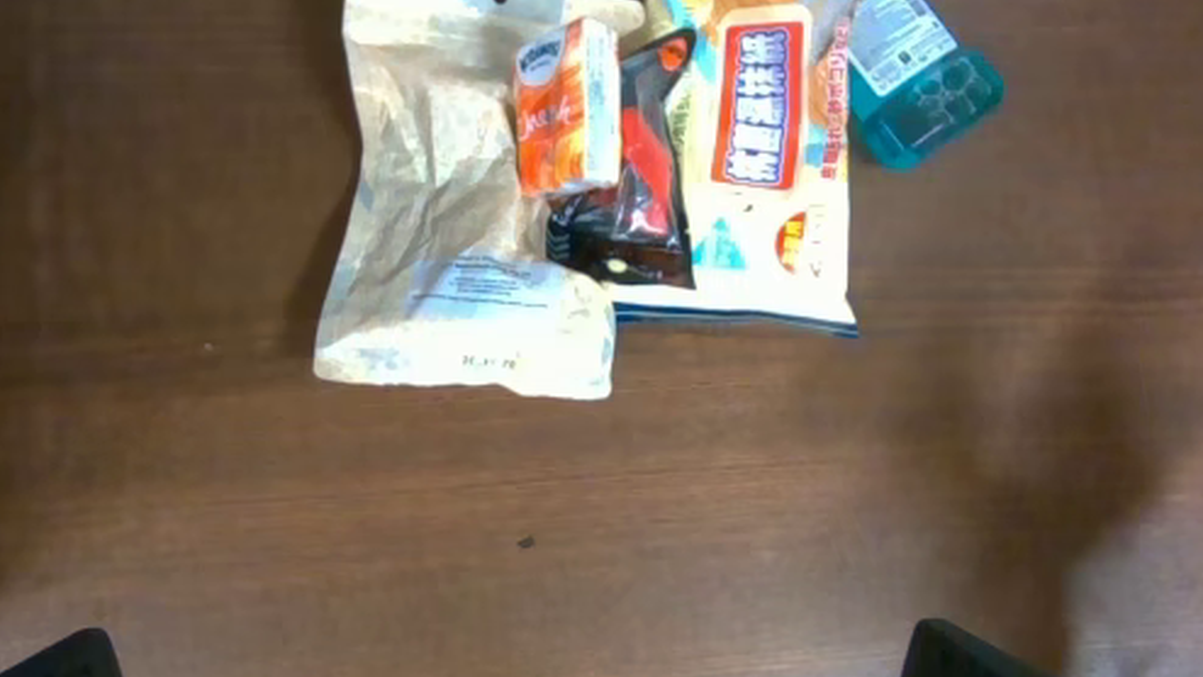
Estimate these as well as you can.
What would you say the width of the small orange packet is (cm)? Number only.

5.2

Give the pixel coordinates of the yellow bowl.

Not in this picture

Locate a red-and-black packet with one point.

(639, 181)

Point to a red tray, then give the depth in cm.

Not visible

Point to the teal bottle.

(924, 91)

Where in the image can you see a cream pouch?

(456, 242)

